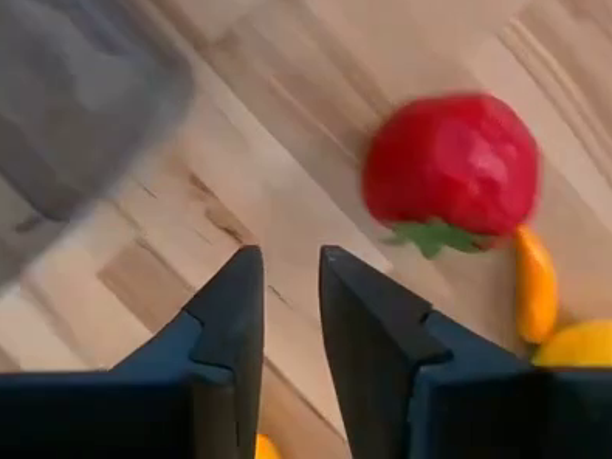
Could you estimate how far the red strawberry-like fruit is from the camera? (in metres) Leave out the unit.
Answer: 0.18
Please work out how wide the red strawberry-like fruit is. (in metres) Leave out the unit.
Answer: 0.07
